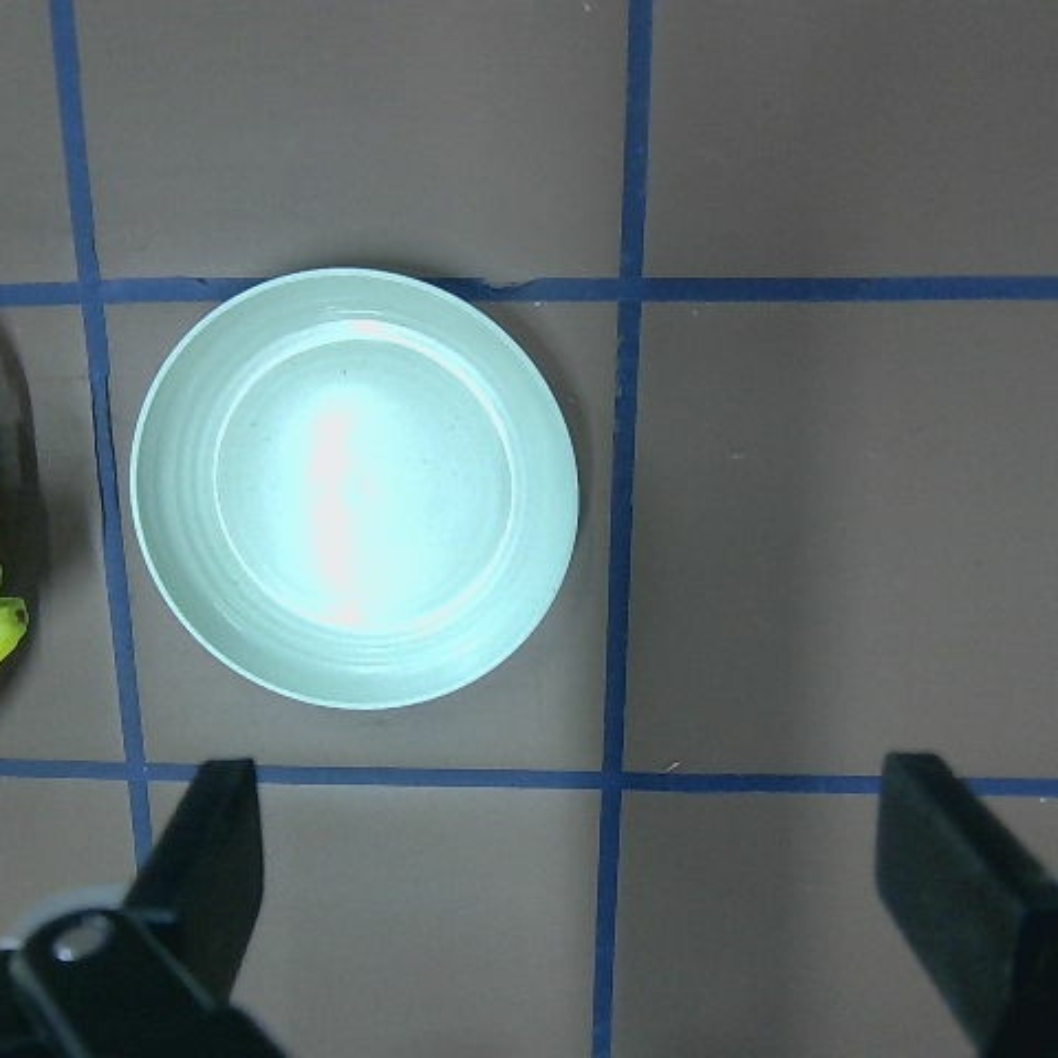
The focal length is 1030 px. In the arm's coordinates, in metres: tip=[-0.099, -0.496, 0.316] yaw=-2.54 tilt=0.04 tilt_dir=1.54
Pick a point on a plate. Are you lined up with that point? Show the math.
Plate: pixel (355, 479)
Where the gripper would land: (553, 448)
Offset right in the picture ≈ -0.090 m
Offset up in the picture ≈ -0.015 m
Picture right, in the arm's axes = (cos(yaw), sin(yaw)) = (cos(-2.54), sin(-2.54)) = (-0.824, -0.566)
Picture up, in the arm's axes = (-sin(yaw), cos(yaw)) = (0.566, -0.824)
Move = offset right × picture right + offset up × picture up = -0.090 × (-0.824, -0.566) + (-0.015) × (0.566, -0.824) = (0.066, 0.063) m
Goal = tip + move = (-0.099, -0.496) + (0.066, 0.063) = (-0.033, -0.433) m
Length of the move = √(0.066² + 0.063²) = 0.091 m
Lined up (within 0.02 m)? 0.091 ≥ 0.02, so no
